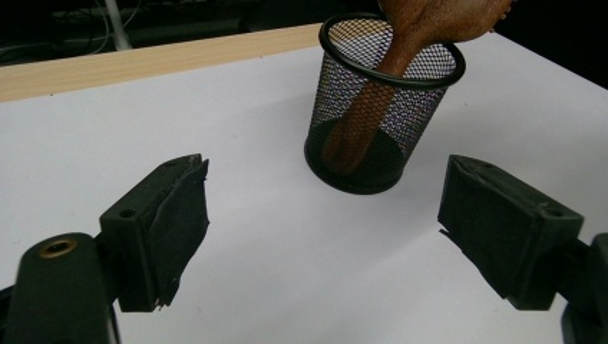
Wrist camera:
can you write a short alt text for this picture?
a brown wooden item rests in a black mesh cup on a white tabletop, with a dark gripper in front.
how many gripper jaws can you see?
there are two gripper jaws in view.
Tell me the distance from the camera to point column 59, row 156. In centimetres, please. Tell me briefly.
About 22.3 centimeters.
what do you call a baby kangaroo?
a joey
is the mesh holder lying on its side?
no, it's standing upright.
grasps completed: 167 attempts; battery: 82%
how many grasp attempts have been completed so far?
167 grasp attempts have been completed.
What's the difference between how far the cup at column 387, row 108 is and how far point column 541, row 257 is from the camera, in centimetres? Tell me briefly.
I'd say 11.1 centimeters.
